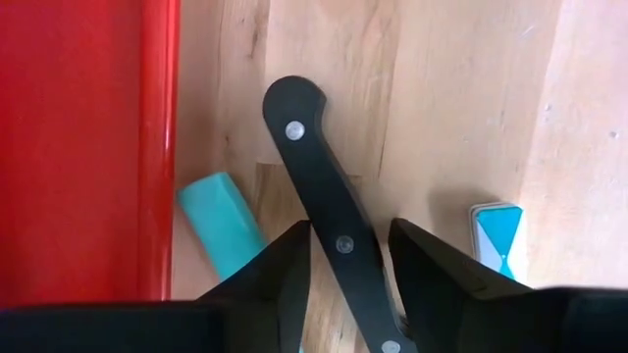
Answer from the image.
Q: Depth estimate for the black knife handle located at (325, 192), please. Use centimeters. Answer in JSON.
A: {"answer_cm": 9.0}
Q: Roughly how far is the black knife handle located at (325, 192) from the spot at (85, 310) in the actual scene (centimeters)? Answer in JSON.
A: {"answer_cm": 6.3}
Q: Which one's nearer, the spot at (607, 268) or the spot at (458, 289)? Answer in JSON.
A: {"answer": "spot at (458, 289)"}
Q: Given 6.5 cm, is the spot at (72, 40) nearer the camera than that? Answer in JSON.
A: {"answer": false}
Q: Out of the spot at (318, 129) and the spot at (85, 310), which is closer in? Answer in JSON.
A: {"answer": "spot at (85, 310)"}
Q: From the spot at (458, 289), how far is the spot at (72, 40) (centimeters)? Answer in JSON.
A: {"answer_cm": 13.0}
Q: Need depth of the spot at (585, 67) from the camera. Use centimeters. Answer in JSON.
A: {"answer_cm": 8.6}
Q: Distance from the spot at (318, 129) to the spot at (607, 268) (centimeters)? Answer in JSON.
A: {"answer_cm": 9.6}
